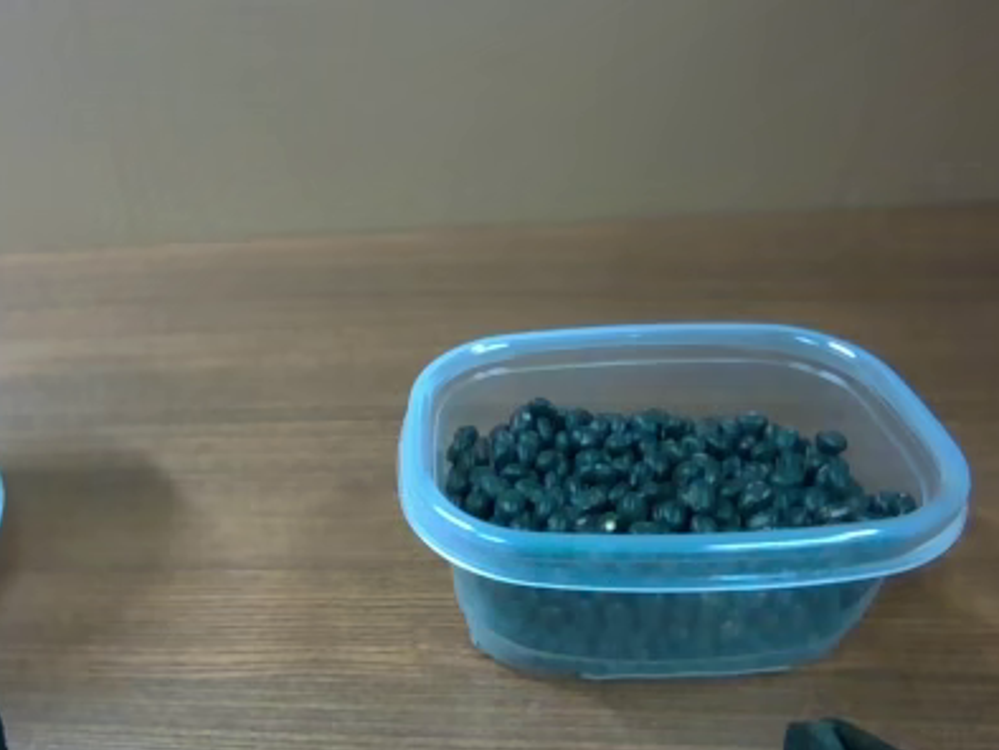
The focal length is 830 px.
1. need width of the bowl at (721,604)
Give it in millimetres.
approx. 153 millimetres
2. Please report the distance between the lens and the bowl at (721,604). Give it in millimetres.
approx. 232 millimetres
